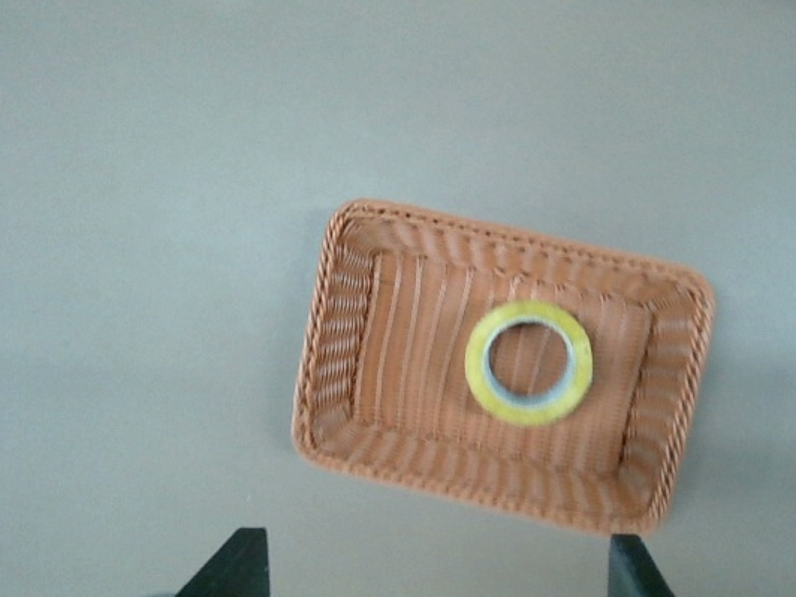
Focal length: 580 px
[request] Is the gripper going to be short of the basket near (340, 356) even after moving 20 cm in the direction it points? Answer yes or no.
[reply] yes
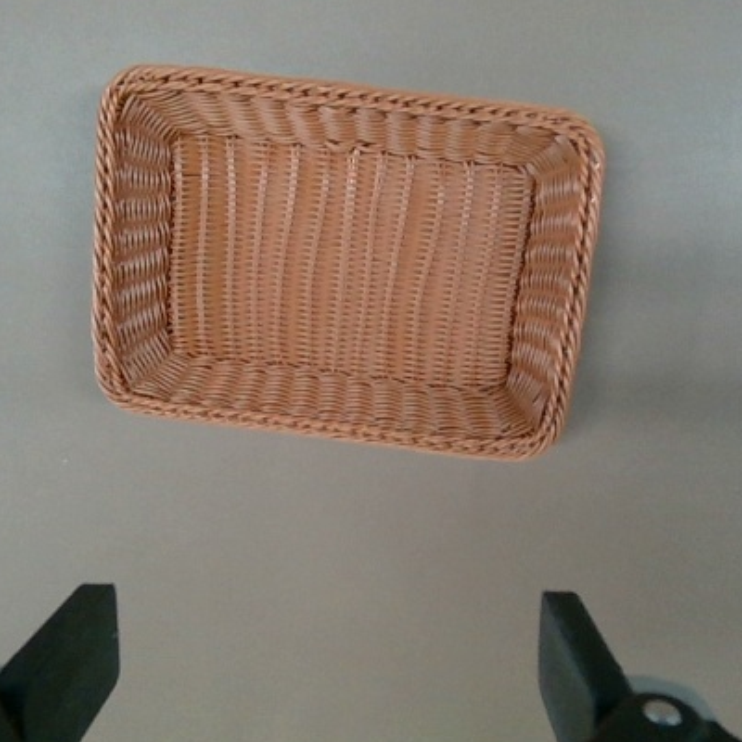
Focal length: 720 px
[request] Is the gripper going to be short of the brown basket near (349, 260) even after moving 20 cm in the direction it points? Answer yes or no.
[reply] yes
